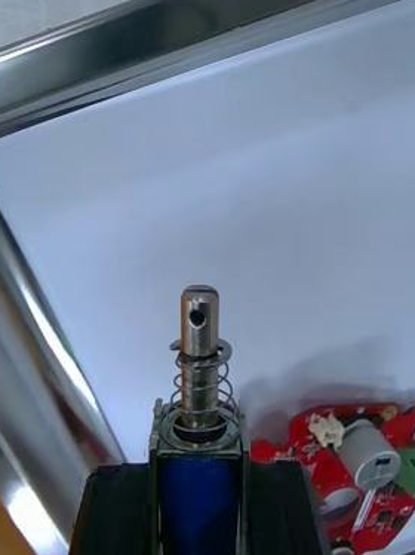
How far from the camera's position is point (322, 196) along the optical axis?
0.552 ft

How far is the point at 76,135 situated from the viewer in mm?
148

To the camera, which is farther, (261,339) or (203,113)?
(261,339)

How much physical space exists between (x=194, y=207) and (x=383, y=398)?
99 millimetres

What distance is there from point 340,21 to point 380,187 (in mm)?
50

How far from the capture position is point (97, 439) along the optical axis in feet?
0.632

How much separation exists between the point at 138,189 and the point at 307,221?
2.00 inches

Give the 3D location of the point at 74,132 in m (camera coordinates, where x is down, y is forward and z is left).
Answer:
(-0.038, 0.148, 0.035)

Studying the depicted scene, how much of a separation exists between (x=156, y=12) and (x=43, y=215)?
6.8 cm

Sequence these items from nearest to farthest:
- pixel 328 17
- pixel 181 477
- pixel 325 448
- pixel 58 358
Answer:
1. pixel 181 477
2. pixel 328 17
3. pixel 58 358
4. pixel 325 448

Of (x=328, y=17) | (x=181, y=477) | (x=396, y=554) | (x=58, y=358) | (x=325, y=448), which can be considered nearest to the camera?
(x=181, y=477)

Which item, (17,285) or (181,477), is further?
(17,285)

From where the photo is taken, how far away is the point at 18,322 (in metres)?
0.166

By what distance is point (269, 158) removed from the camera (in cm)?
16.0

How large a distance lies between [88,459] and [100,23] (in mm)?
134

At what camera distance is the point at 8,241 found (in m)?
0.158

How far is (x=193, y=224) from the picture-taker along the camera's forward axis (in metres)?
0.166

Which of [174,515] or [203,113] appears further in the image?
[203,113]

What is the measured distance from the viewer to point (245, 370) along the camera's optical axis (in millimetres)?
193

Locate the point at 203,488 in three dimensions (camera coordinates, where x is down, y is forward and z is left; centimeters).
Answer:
(3.4, 9.9, 0.1)

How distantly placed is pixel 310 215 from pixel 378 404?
7.1 cm

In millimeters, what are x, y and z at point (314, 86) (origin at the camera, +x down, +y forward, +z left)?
(-51, 153, -29)

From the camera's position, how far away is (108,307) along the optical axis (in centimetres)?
17.5
